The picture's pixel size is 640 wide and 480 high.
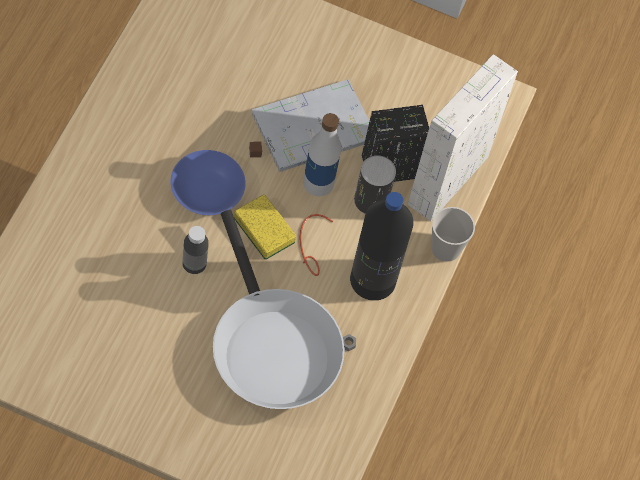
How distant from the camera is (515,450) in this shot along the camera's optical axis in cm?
439.0

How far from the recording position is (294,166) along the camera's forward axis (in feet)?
12.04

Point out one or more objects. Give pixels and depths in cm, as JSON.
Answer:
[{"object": "box", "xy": [398, 138], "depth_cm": 353.2}, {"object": "can", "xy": [374, 181], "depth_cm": 353.2}]

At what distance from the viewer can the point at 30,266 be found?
138.42 inches

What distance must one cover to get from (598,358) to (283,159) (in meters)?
1.22

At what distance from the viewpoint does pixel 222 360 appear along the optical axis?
344.2 cm

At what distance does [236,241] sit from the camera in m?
3.51

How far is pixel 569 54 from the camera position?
4931mm

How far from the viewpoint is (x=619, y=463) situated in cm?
440.0

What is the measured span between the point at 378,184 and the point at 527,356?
111.5 cm

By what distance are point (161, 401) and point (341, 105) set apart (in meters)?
0.72

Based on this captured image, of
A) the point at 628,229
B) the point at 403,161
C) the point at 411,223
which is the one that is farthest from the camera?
the point at 628,229

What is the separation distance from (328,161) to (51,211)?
53.3 cm

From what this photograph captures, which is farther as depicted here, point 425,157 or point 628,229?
point 628,229

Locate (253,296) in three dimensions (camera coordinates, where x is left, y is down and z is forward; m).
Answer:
(0.122, 0.104, 3.486)

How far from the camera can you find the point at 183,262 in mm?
3529

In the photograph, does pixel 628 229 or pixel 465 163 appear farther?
pixel 628 229

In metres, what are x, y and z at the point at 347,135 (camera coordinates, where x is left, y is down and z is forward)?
(-0.054, -0.204, 3.701)
